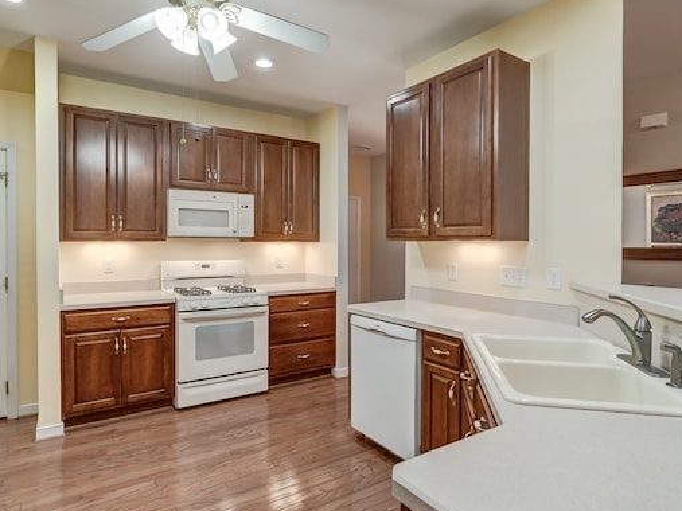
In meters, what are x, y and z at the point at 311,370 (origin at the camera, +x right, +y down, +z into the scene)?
(-0.30, 1.14, 4.19)

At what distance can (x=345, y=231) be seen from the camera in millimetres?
4382

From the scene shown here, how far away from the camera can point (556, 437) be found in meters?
1.00

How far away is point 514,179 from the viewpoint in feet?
8.01

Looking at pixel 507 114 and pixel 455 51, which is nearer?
pixel 507 114

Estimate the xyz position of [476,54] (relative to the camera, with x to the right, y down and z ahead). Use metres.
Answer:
(0.89, -1.33, 2.86)

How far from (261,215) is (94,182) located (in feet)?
4.79

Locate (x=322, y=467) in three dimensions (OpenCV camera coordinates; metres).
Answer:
(-0.12, 1.27, 2.55)

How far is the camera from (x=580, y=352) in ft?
6.35

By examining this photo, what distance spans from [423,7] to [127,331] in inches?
117

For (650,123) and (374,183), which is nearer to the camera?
(650,123)

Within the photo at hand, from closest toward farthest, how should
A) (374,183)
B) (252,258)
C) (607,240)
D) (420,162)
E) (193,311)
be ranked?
(607,240)
(420,162)
(193,311)
(252,258)
(374,183)

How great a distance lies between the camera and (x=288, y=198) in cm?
429

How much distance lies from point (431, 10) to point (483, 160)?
96cm

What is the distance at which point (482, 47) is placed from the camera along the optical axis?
2.82m

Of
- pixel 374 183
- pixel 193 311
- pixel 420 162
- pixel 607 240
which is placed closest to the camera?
pixel 607 240

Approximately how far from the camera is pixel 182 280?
3.88 m

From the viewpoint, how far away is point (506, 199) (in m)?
2.39

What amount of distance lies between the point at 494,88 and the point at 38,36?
2893mm

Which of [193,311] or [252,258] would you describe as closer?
[193,311]

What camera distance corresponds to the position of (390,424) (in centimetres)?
255

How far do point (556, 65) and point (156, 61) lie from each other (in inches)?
106

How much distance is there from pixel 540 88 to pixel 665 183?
2009 mm
